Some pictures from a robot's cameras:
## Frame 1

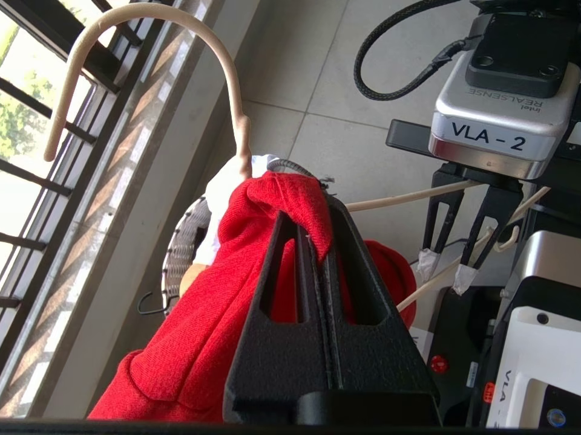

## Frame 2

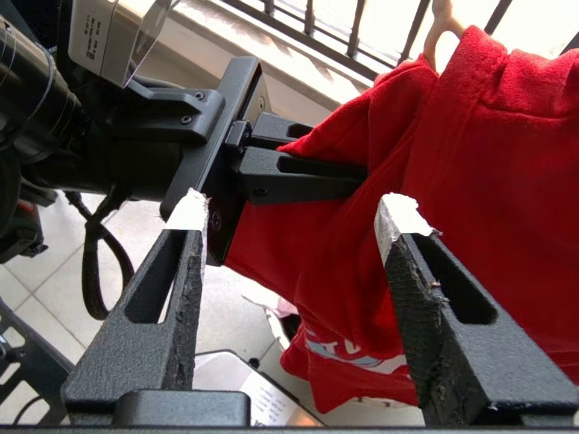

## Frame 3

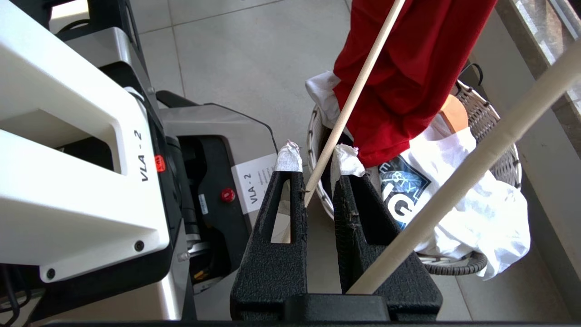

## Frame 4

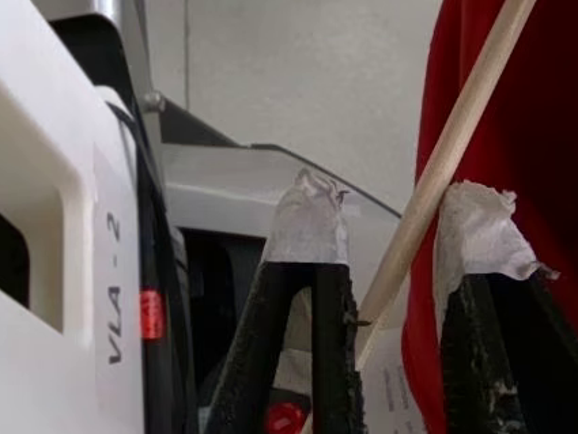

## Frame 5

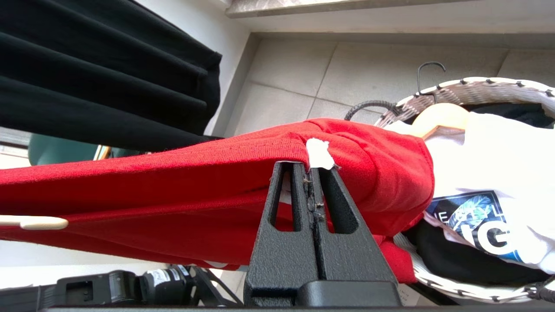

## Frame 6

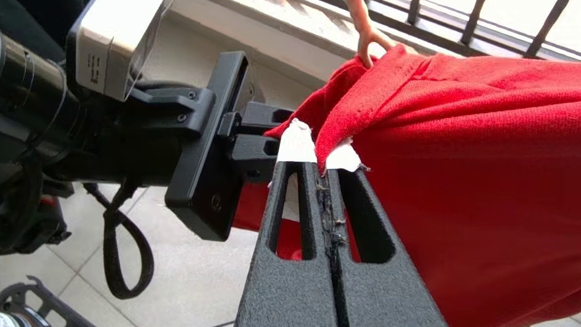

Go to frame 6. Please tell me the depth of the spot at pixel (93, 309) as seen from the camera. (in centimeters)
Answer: 109.7 centimeters
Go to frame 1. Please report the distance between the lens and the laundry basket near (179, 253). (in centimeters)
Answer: 77.1 centimeters
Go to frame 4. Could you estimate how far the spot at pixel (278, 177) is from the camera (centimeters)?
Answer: 68.9 centimeters
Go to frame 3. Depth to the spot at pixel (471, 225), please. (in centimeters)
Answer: 45.1 centimeters
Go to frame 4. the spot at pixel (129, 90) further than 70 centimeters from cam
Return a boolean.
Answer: False
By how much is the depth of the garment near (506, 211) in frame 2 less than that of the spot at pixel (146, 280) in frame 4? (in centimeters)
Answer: 22.0 centimeters
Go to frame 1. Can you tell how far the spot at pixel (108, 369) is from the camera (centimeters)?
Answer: 103.6 centimeters
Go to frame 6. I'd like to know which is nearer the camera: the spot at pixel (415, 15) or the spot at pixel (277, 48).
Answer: The spot at pixel (415, 15)
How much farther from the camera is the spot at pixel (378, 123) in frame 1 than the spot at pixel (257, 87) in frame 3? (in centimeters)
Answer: 14.9 centimeters
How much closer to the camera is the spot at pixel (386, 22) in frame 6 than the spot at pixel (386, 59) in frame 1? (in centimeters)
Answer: 18.2 centimeters
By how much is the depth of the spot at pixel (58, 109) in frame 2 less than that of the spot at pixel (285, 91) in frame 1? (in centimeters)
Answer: 102.1 centimeters
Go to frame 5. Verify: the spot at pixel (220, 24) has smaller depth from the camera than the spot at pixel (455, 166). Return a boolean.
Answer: False
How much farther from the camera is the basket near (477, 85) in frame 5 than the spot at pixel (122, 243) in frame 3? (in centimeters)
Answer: 17.5 centimeters
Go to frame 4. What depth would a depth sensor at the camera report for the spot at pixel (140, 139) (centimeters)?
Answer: 40.7 centimeters
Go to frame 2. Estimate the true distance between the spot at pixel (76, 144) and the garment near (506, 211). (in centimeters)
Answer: 20.7 centimeters
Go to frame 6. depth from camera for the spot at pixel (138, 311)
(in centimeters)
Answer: 107.7 centimeters
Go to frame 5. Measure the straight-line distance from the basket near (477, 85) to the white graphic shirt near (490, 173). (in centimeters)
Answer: 16.0 centimeters
